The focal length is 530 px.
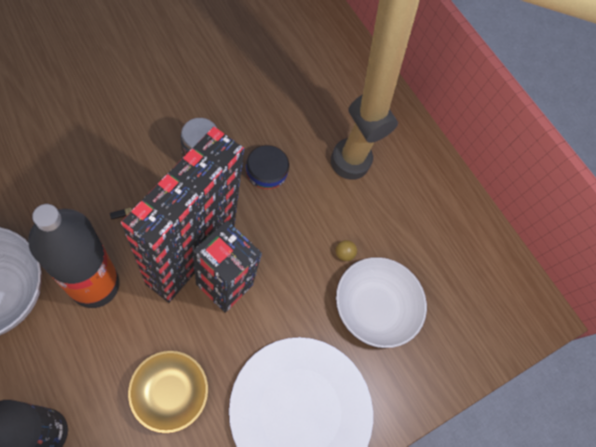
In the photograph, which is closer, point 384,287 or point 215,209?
point 215,209

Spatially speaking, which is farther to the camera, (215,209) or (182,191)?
(215,209)

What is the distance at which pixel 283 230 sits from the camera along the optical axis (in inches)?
40.34

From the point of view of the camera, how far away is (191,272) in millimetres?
933

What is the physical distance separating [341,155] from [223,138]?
1.247 feet

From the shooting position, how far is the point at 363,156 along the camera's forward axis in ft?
3.416

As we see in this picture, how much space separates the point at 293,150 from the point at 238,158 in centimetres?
35.9

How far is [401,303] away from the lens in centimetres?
99.7

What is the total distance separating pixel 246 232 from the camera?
1.011 metres

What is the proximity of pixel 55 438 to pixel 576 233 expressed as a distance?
921mm

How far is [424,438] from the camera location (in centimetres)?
165.3

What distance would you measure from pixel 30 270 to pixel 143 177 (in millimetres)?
268

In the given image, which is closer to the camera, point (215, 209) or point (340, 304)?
point (215, 209)

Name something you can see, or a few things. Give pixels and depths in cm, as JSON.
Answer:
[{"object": "bottle", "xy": [11, 426], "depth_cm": 63.0}, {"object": "can", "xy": [267, 167], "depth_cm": 103.2}, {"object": "plate", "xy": [300, 399], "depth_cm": 90.7}, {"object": "box", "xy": [225, 265], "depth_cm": 78.7}]

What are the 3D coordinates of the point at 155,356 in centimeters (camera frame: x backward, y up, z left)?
(-87.0, -22.0, 23.7)

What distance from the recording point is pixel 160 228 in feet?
2.215

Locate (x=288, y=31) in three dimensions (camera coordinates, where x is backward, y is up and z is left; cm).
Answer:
(-121.4, 43.9, 2.3)

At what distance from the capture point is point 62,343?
0.882 m
